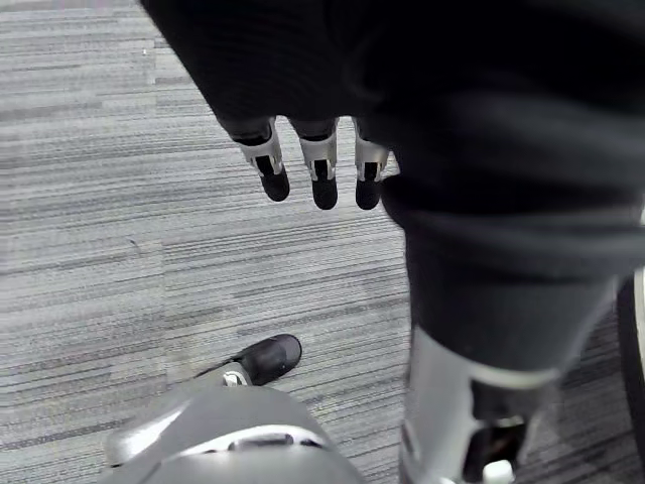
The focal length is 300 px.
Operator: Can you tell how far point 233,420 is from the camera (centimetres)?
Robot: Maybe 15.1 cm.
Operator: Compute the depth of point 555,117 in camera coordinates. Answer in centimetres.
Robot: 4.8 cm from the camera.
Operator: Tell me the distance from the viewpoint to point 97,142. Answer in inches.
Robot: Looks like 22.4 in.
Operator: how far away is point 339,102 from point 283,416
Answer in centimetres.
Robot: It comes to 15.1 cm.
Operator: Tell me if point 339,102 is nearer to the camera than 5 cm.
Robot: No
